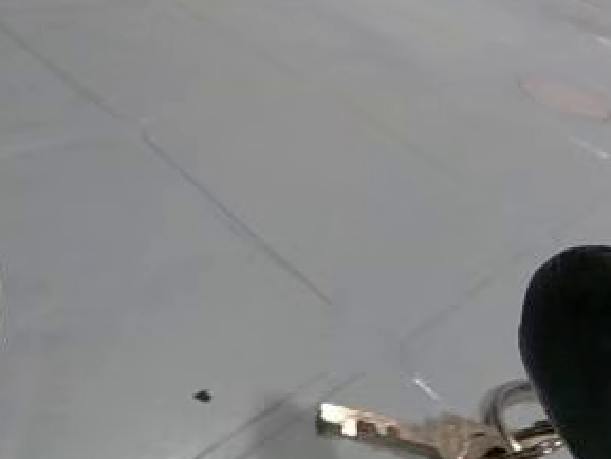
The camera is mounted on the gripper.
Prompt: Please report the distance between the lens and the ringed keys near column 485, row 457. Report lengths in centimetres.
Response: The camera is separated from the ringed keys near column 485, row 457 by 18.7 cm.

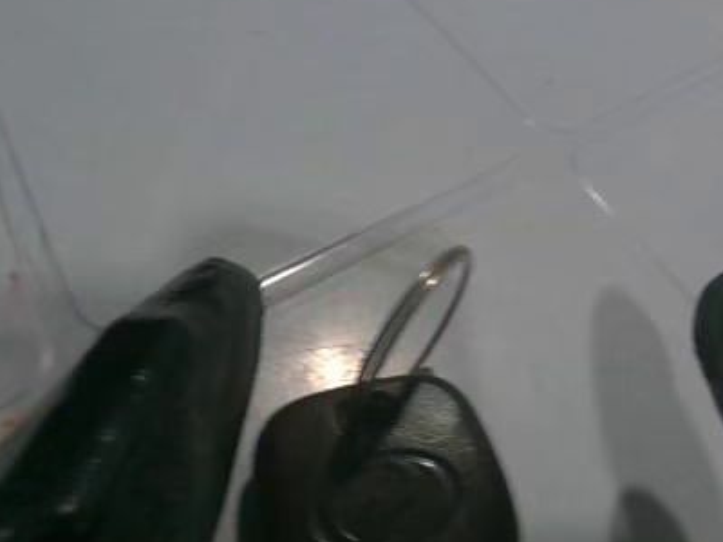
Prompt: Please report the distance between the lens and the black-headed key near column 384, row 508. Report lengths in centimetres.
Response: The camera is separated from the black-headed key near column 384, row 508 by 9.2 cm.

